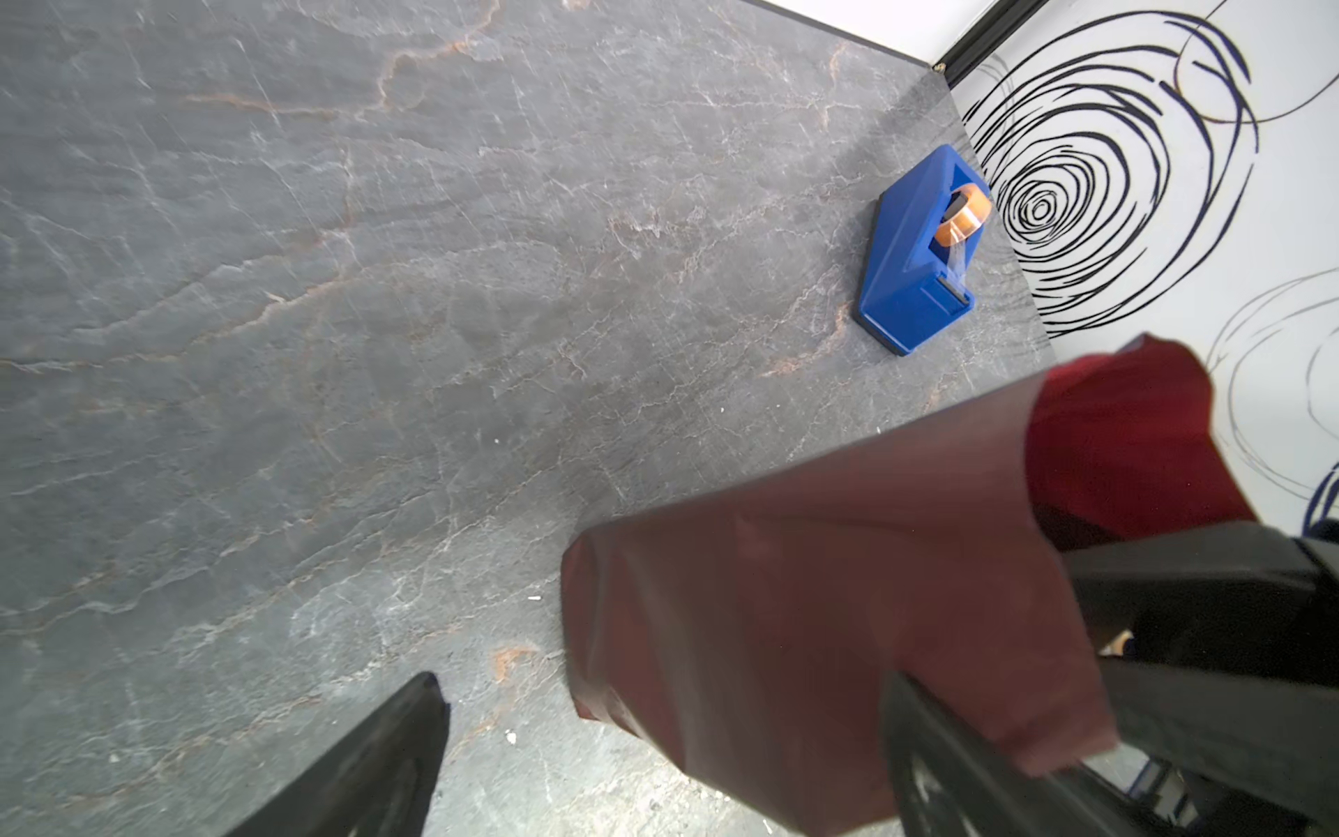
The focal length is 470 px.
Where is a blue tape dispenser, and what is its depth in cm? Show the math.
Pixel: (917, 252)
Endpoints: (904, 355), (950, 145)
Size in the image = √((950 − 904)² + (355 − 145)²) = 215 px
Actual size ≈ 16.7 cm
Distance from the camera = focal length × actual size ÷ size in the image = 470 × 16.7 ÷ 215 = 36.5 cm
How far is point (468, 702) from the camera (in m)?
0.196
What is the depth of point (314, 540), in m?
0.187
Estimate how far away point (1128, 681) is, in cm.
9.7
